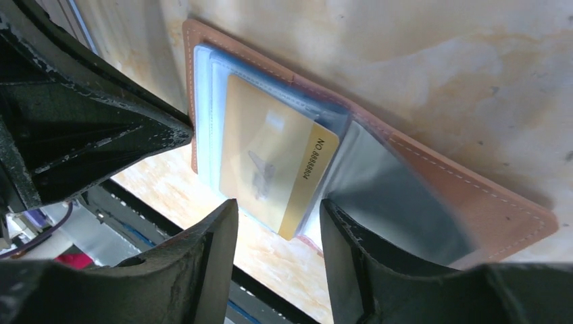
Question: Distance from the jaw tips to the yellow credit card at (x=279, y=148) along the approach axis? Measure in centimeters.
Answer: Something like 1.3 cm.

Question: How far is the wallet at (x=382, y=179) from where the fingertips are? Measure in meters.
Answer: Looks like 0.054 m.

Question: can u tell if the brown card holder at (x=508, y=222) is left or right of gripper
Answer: Going by the photo, right.

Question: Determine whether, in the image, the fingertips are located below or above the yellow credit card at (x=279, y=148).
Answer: In the image, the fingertips are below the yellow credit card at (x=279, y=148).

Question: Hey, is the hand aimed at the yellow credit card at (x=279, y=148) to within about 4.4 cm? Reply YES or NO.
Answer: YES

